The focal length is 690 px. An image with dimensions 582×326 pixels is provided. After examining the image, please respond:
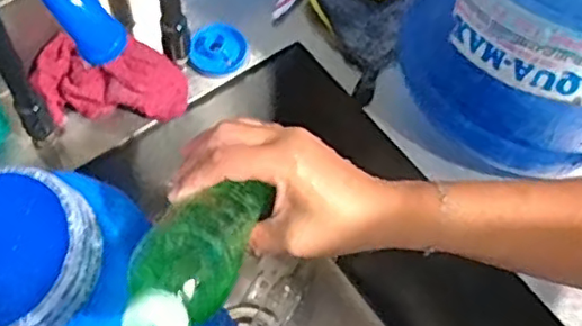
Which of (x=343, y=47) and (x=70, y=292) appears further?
(x=343, y=47)

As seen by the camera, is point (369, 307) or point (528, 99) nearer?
point (528, 99)

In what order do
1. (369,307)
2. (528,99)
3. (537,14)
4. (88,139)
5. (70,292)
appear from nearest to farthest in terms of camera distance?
(70,292) < (537,14) < (528,99) < (88,139) < (369,307)

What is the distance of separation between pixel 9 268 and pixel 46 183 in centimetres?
6.0

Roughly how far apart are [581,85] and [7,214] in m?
0.399

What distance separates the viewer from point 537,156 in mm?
581

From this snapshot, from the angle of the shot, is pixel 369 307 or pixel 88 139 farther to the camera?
pixel 369 307

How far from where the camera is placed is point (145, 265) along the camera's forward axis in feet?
1.235

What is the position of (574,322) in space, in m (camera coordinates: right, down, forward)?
(0.226, 0.129, 0.564)

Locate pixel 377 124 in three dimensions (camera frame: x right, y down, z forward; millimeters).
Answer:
(79, -35, 649)

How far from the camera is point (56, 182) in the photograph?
44.0cm

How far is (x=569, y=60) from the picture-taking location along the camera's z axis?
48.0 centimetres

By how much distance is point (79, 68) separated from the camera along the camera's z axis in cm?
63.7

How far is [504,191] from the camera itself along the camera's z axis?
1.386ft

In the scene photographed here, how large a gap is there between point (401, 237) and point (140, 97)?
0.307 metres

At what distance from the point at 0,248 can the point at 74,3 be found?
0.231 m

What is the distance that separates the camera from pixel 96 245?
0.434 m

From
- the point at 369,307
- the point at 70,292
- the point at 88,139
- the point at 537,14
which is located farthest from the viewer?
the point at 369,307

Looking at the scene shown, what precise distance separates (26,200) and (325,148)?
0.649ft

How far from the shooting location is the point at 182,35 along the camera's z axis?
65.4 centimetres

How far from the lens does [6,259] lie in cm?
42.3

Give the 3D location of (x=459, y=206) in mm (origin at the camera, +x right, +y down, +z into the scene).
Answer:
(100, 26, 418)

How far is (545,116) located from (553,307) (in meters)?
0.157
